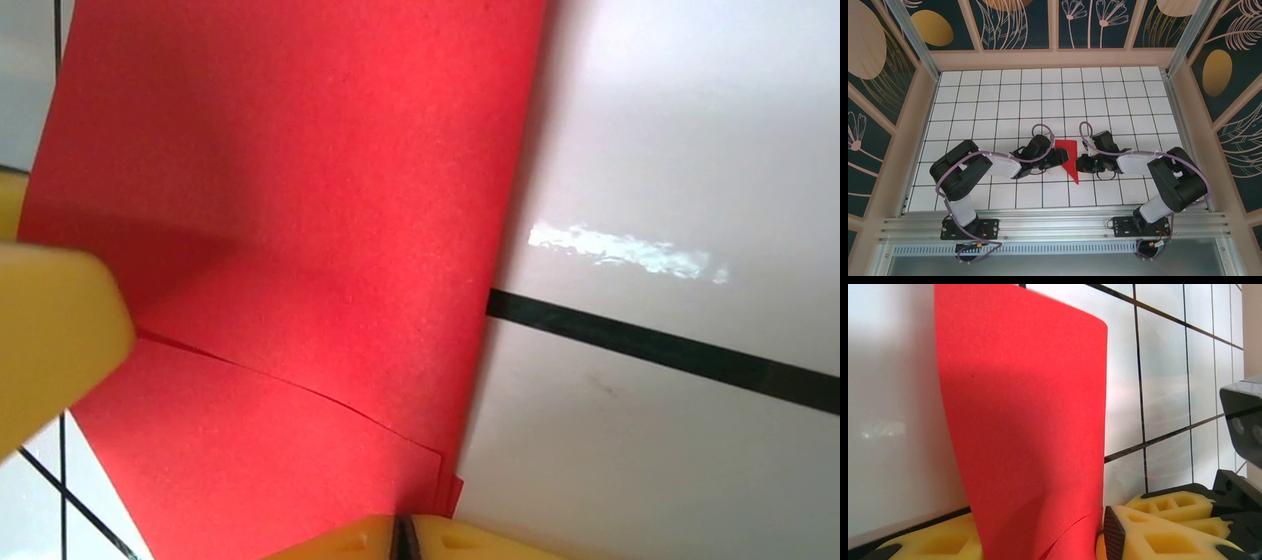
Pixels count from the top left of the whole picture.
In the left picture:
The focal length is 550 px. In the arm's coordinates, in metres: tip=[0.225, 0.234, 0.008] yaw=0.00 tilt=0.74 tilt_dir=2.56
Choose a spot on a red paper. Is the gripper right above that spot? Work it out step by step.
Red paper: at (299, 250)
Going straight down, the gripper lands at: (409, 540)
Gap right in the picture ≈ -0.014 m
Gap up in the picture ≈ 0.050 m
Picture right, in the arm's axes = (cos(yaw), sin(yaw)) = (cos(0.00), sin(0.00)) = (1.000, 0.000)
Picture up, in the arm's axes = (-sin(yaw), cos(yaw)) = (0.000, 1.000)
Move = gap right × picture right + gap up × picture up = -0.014 × (1.000, 0.000) + 0.050 × (0.000, 1.000) = (-0.014, 0.050) m
New position = tip + move = (0.225, 0.234) + (-0.014, 0.050) = (0.211, 0.284) m
Distance to move = √((-0.014)² + 0.050²) = 0.052 m
Lined up (within 0.02 m)? 0.052 ≥ 0.02, so no
